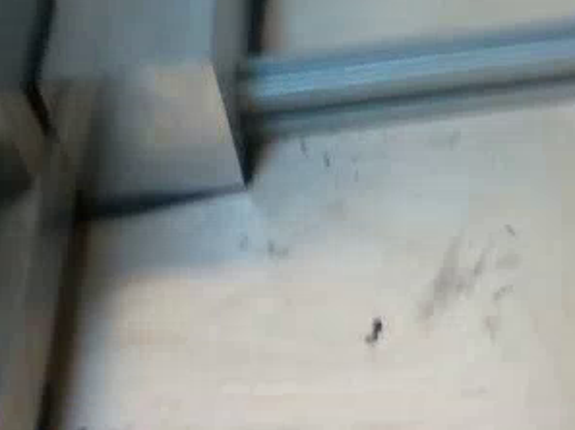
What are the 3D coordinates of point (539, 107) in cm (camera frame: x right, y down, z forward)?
(12.2, -5.2, 56.9)

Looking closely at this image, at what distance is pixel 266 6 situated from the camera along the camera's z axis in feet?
2.201

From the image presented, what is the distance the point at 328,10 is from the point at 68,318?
24.2 centimetres

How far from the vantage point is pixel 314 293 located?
50.6cm

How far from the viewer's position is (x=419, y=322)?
485mm

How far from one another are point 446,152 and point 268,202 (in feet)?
0.287

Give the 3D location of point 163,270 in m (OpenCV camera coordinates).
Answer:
(-0.056, 0.025, 0.532)

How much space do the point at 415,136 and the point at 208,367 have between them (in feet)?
0.526

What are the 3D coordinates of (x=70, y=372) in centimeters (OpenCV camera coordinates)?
(-9.1, 6.6, 49.8)

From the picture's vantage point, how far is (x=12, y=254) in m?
0.477

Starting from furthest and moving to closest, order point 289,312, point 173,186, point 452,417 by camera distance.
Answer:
point 173,186, point 289,312, point 452,417

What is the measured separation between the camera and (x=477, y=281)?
495 millimetres

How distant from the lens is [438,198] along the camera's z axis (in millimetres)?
535

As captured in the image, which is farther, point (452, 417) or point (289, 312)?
point (289, 312)

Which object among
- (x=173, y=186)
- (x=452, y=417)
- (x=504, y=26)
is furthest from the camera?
(x=504, y=26)

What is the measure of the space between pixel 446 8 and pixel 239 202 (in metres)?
0.174

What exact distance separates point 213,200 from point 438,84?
12.1 cm

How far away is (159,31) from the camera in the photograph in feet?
1.745

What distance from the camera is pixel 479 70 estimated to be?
1.838 ft

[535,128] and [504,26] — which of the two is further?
[504,26]

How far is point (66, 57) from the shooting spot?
1.733ft

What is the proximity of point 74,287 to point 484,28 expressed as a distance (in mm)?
255

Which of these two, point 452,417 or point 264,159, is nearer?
point 452,417
